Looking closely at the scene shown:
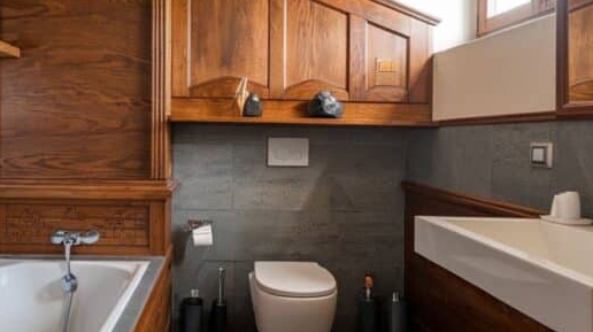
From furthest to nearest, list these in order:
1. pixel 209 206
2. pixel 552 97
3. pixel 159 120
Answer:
pixel 209 206, pixel 159 120, pixel 552 97

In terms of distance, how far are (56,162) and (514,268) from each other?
1.93m

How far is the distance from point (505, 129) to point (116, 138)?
179 cm

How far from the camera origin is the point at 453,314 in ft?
7.21

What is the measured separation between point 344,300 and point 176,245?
1.02 m

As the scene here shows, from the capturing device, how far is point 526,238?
4.98 feet

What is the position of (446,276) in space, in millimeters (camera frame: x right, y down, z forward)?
(714, 537, 2239)

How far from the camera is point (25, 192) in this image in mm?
1808

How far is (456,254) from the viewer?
50.5 inches

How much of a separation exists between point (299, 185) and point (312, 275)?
519 mm

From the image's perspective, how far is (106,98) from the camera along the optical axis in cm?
192

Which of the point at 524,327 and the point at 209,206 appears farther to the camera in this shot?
the point at 209,206

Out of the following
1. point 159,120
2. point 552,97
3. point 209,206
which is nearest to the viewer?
point 552,97

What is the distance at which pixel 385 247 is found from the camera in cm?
254

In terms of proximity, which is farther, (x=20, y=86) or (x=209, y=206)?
(x=209, y=206)

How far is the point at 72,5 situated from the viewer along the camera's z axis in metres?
1.83

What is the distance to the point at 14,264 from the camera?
66.4 inches

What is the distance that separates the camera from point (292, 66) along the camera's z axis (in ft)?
7.34

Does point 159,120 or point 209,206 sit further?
point 209,206

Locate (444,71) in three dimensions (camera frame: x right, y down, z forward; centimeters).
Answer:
(76, -53, 231)

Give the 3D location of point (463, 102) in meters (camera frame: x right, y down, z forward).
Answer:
(0.80, -0.33, 2.16)

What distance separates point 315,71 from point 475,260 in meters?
1.38

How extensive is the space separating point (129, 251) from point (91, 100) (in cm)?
78
